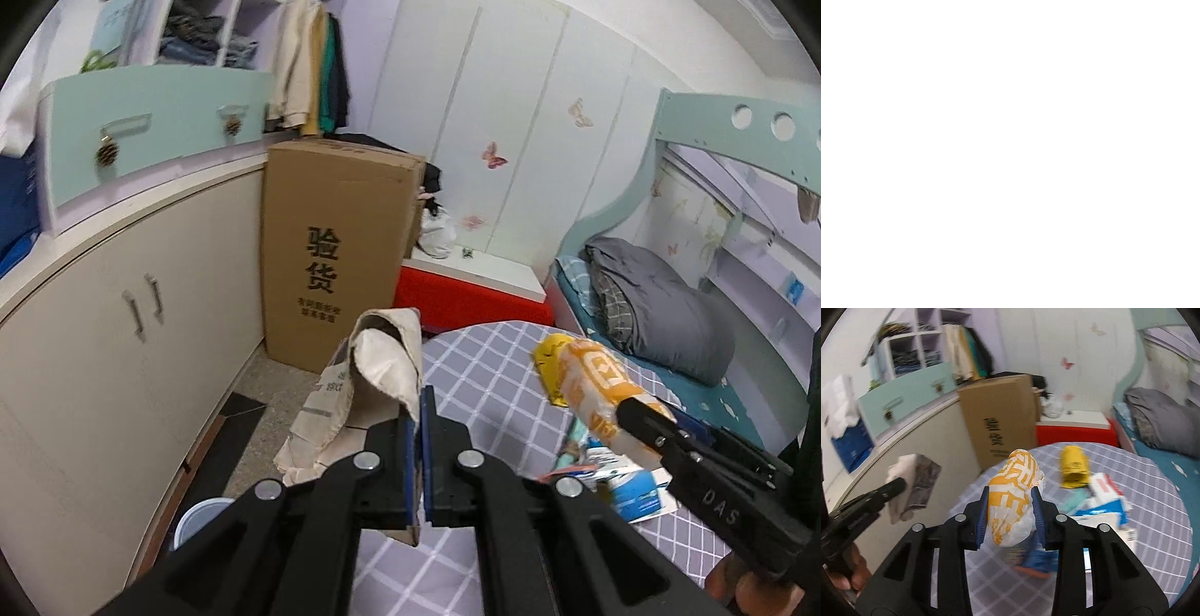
Question: How far does the camera sit from the yellow packet at pixel (1074, 466)? Answer in a sentence.
Answer: It's 10.5 inches away.

Question: Can you estimate how far the orange-and-white plastic wrapper at pixel (1013, 495) is from the paper bag at pixel (918, 481)? Tell me briefly.
Answer: Straight line: 6.5 inches.

Question: How long would a straight line from the yellow packet at pixel (1074, 466) to the spot at (1121, 488) be? Answer in a sentence.
Answer: I'd say 5.0 inches.

Question: Range to the blue wrapper at pixel (1039, 564)? Answer in a sentence.
Answer: The depth is 5.9 inches.

